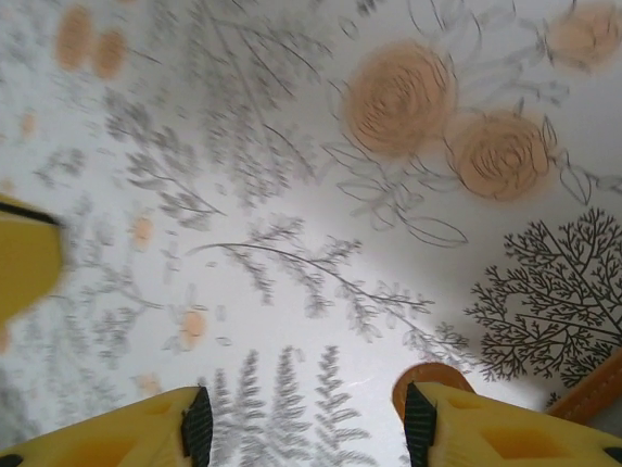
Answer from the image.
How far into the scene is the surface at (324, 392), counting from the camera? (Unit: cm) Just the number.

15.9

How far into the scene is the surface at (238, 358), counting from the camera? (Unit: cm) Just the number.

18.0

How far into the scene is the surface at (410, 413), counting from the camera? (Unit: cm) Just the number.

9.0

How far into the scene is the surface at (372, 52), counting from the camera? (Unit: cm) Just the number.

15.7

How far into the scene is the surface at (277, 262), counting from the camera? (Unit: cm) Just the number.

17.3

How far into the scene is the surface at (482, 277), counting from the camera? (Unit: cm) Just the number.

13.4

